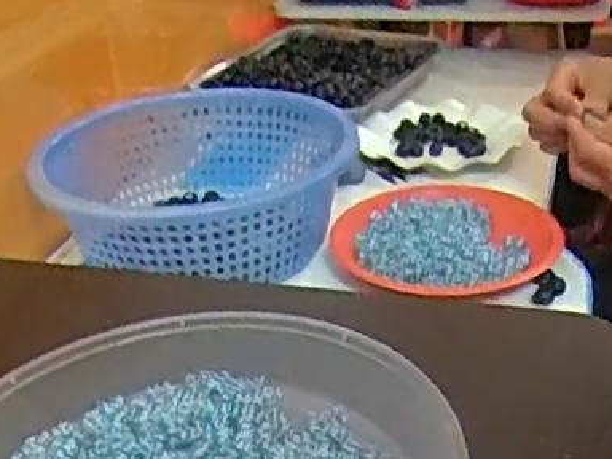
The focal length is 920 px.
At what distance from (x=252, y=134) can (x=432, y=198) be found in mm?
213

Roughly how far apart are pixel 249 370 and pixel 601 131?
1.420 feet

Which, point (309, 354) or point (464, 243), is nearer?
point (309, 354)

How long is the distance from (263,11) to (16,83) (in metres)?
0.624

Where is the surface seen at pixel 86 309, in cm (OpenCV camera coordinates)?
(-14.7, 5.4, 62.1)

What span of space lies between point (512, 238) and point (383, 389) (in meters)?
0.407

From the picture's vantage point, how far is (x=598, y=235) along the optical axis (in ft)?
3.280

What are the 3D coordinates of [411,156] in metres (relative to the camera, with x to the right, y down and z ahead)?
(0.117, -0.080, 1.007)

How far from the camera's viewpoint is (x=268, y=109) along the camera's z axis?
3.105ft

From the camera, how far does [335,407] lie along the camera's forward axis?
1.507 feet

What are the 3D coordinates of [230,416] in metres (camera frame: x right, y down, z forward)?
(-0.037, 0.093, 0.457)

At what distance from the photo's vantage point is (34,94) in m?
0.978

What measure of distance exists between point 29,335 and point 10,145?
419 mm

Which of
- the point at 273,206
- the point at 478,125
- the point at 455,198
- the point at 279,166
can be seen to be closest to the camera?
the point at 273,206

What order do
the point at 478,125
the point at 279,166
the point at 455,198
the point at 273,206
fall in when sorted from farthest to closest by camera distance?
the point at 478,125 > the point at 279,166 > the point at 455,198 > the point at 273,206

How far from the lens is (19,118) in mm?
986

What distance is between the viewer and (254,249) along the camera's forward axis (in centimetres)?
74.3

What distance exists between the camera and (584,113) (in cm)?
80.1

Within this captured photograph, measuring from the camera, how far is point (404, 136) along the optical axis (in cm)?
106.7

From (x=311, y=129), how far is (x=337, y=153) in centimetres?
3.5

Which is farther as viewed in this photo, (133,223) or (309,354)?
(133,223)

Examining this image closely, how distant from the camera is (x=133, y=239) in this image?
0.727 metres
